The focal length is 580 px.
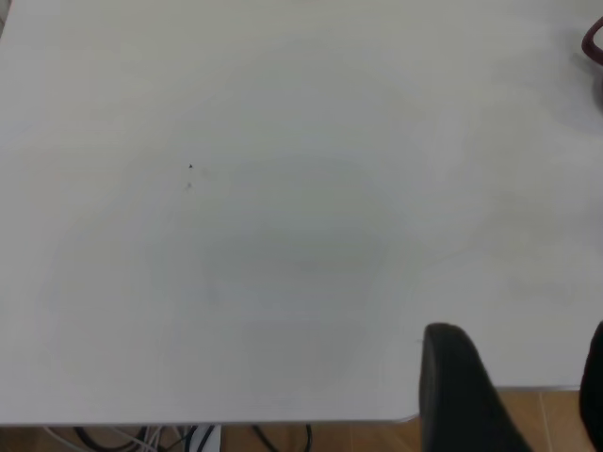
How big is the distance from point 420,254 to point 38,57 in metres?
0.442

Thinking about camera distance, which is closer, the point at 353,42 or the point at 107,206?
the point at 107,206

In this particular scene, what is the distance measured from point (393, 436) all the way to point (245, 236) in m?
0.798

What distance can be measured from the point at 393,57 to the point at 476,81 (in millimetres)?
88

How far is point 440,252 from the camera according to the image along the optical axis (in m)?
0.507

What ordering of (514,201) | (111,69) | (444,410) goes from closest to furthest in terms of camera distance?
(444,410), (514,201), (111,69)

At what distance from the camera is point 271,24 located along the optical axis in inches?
24.63

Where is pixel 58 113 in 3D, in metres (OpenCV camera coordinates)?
(-0.246, -0.118, 0.576)

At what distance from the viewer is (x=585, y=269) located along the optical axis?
1.637 ft

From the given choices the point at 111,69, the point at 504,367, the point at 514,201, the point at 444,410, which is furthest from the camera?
the point at 111,69

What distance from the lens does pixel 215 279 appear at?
498 millimetres

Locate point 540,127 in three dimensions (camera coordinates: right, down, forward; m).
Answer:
(0.225, -0.102, 0.564)

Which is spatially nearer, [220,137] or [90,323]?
[90,323]

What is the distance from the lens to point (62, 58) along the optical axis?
0.607 meters

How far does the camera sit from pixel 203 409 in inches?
17.75

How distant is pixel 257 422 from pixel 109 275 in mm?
179

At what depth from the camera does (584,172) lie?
541mm

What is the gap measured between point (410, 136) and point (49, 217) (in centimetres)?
34.4

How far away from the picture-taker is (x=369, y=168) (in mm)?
546

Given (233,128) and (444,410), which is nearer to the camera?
(444,410)

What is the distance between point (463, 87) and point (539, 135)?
8.9 centimetres

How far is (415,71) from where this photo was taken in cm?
59.6

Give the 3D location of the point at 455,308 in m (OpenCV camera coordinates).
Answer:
(0.123, 0.063, 0.484)
